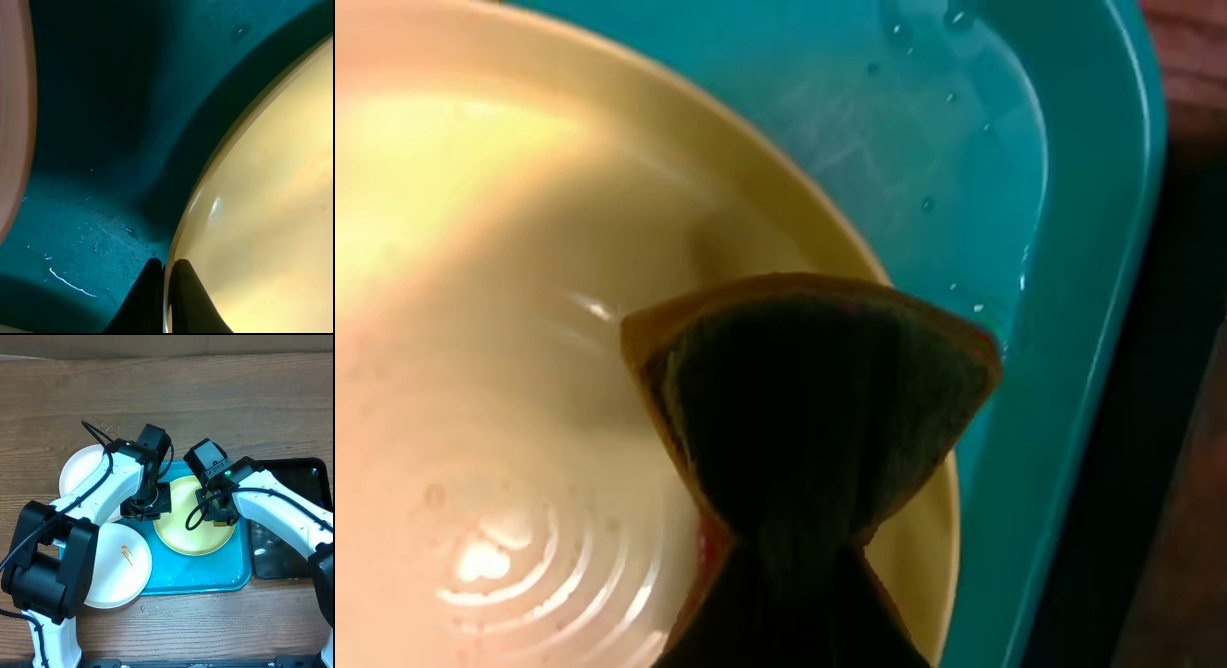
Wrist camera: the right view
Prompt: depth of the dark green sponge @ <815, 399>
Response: Around 3.2 inches.

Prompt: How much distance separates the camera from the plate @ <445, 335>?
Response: Around 4.4 inches.

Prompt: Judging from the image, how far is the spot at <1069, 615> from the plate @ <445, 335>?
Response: Around 5.0 inches.

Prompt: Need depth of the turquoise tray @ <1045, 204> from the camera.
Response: Around 4.8 inches.

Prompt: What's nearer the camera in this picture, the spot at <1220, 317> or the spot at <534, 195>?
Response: The spot at <1220, 317>.

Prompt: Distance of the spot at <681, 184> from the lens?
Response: Around 4.4 inches.

